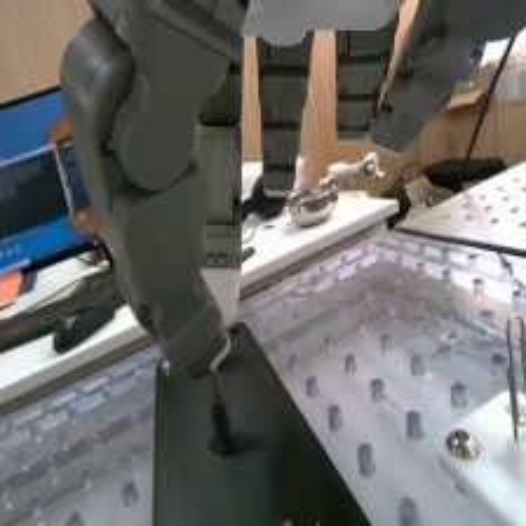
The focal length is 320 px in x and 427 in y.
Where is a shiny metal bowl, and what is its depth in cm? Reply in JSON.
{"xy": [308, 207], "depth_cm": 70.2}
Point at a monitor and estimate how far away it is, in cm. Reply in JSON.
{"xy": [45, 217], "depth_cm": 82.8}
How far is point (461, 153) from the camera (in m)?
2.71
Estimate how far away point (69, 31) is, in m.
2.18
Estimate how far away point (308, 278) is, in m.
0.30
